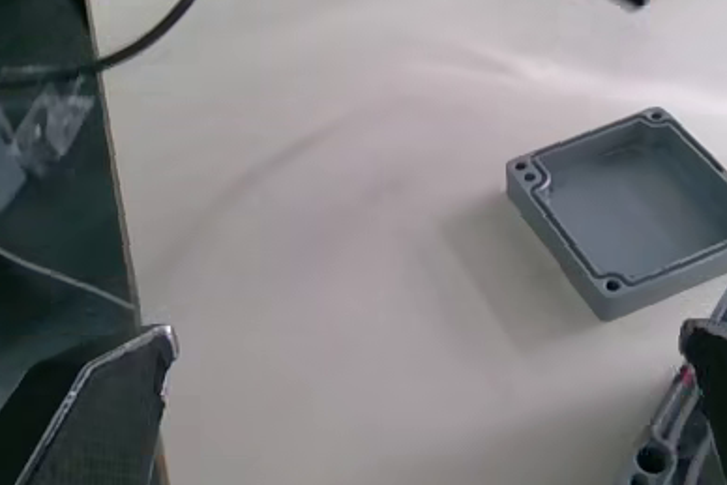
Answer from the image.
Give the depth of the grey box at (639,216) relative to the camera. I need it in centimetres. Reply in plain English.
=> The grey box at (639,216) has a depth from the camera of 27.5 centimetres.
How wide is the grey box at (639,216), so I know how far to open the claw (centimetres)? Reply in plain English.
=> A grasp on the grey box at (639,216) requires a jaw opening of about 7.1 centimetres.
